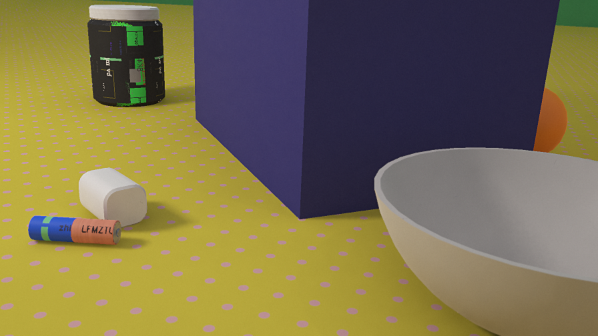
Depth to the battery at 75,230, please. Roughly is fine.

around 0.32 m

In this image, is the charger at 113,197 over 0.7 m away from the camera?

nope

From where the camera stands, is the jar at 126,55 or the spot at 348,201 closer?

the spot at 348,201

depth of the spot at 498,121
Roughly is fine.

around 0.42 m

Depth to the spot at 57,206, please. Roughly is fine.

around 0.38 m

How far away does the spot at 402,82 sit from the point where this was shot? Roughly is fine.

around 0.37 m

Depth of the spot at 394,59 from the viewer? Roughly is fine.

around 0.36 m

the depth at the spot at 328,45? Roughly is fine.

around 0.34 m

